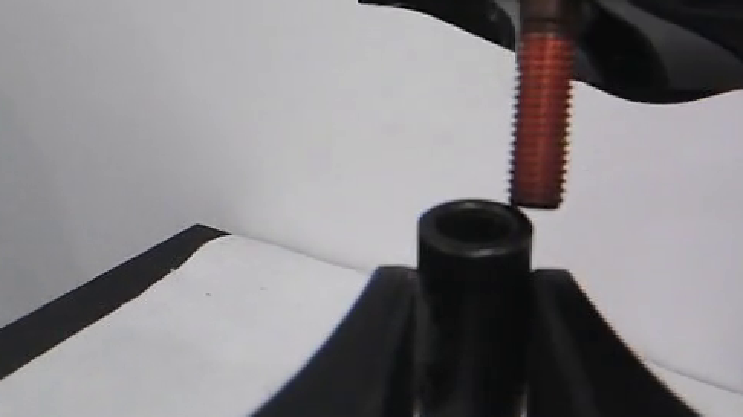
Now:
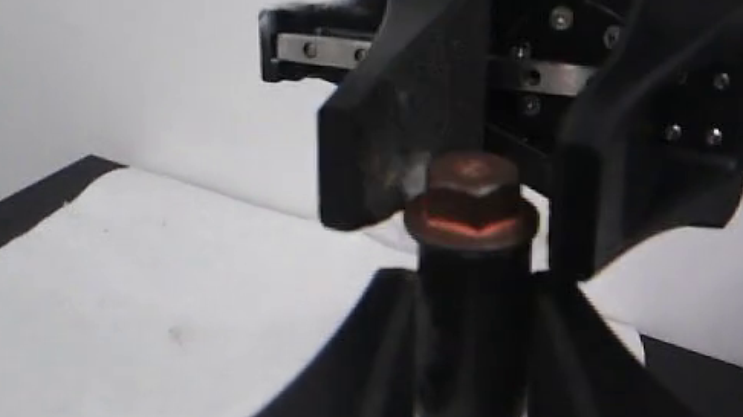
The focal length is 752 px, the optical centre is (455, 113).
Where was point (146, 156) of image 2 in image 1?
[245, 222]
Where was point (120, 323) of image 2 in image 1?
[218, 385]
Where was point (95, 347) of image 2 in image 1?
[194, 409]
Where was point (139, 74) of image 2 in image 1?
[239, 143]
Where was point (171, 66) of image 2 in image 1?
[268, 134]
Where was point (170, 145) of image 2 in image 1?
[267, 211]
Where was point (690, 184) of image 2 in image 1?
moved
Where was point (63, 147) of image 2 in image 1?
[171, 216]
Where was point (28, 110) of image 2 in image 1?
[140, 182]
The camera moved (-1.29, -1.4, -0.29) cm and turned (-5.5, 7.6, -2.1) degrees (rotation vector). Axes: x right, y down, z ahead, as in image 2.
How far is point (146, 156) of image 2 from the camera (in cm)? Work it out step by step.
Match in image 1: (245, 222)
Lens distortion: small
Corrected for the turn = (245, 222) rotated by (5.5, -7.6, 2.1) degrees = (132, 143)
Parallax in x = 132 - 146 = -14 px
Pixels from centre = 132 - 455 = -323 px
Depth = (focal length × move right - pixels from centre × move ahead) / parallax = (752 × (-1.29) - (-323) × (-0.29)) / (-14) = (-970.08 - 93.67) / (-14) = -1063.75 / (-14) = 76.0 cm
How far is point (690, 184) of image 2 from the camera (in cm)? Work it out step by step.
Match in image 1: it moved, so can't triangulate
Depth ≈ 14.9 cm
